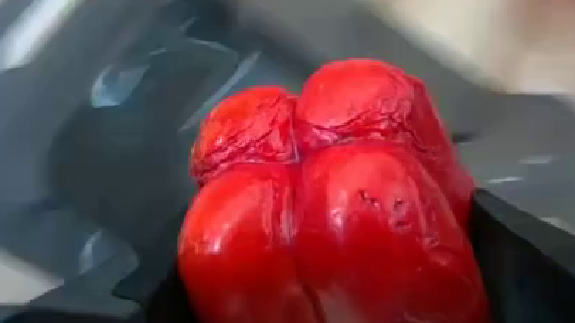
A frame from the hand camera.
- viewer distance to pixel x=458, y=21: 26.4 centimetres
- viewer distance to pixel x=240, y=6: 22.5 centimetres
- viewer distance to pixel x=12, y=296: 18.7 centimetres
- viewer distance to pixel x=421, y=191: 7.3 centimetres
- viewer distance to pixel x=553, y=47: 28.3 centimetres
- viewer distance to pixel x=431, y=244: 7.2 centimetres
